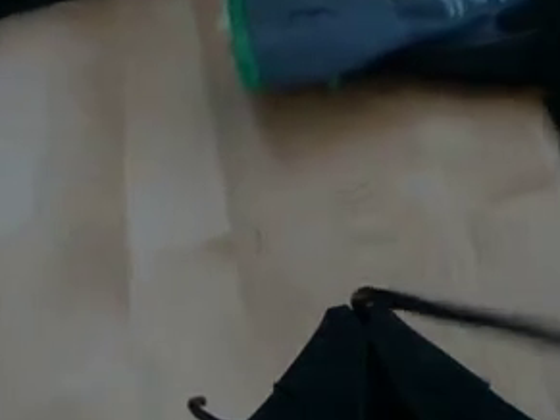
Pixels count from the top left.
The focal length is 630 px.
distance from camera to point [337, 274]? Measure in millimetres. Approximately 228 millimetres.
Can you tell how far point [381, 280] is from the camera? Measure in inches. Approximately 8.8 inches.
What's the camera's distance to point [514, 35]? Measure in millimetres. Approximately 264 millimetres.
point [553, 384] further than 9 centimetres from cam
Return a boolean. True
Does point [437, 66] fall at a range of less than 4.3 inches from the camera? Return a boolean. False
